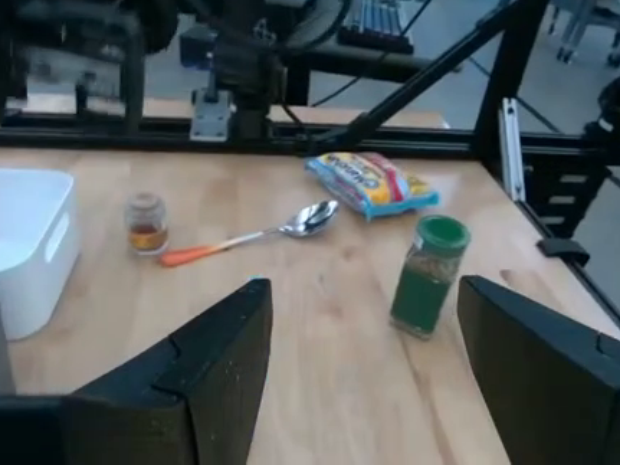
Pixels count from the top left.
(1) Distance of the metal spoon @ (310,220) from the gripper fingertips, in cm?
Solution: 41.2 centimetres from the fingertips.
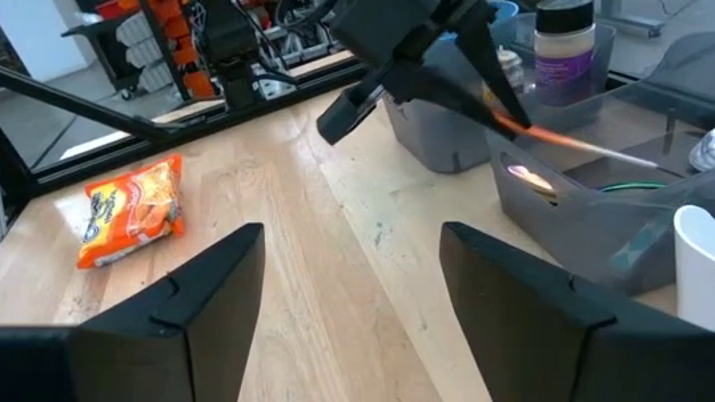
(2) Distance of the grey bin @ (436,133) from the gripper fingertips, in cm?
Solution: 29.7 centimetres from the fingertips.
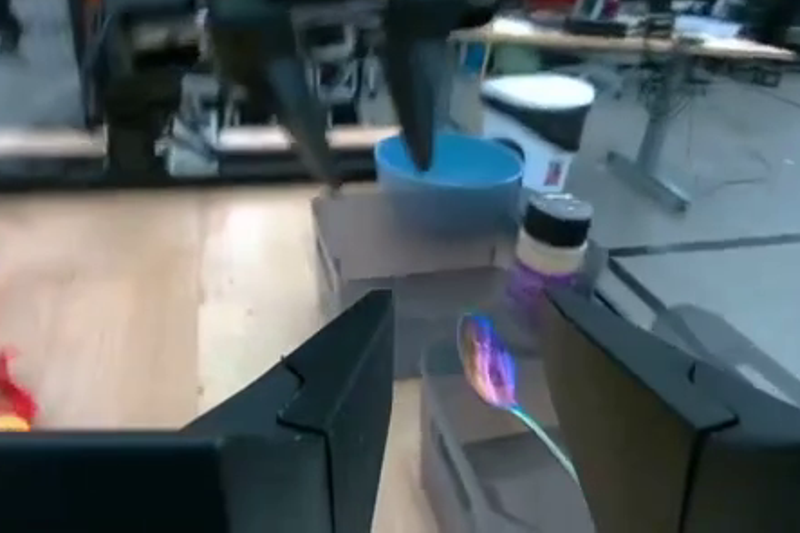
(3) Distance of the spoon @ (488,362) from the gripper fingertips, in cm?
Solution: 22.9 centimetres from the fingertips.
